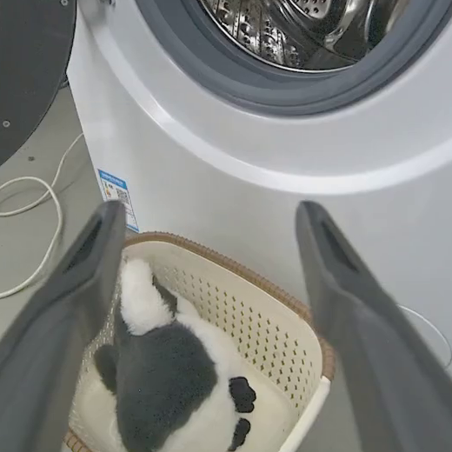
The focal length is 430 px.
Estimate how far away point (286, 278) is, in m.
0.536
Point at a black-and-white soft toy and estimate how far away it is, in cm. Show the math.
Position in the image: (171, 363)
Edge pixels: (116, 423), (210, 324)
Size in pixels = sqrt((210 - 116)**2 + (423 - 324)**2) = 137 px
Actual size ~ 13.9 cm
Depth = focal length * actual size / size in pixels = 430 * 13.9 / 137 = 43.6 cm
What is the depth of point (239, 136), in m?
0.485
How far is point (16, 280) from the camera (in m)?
0.718
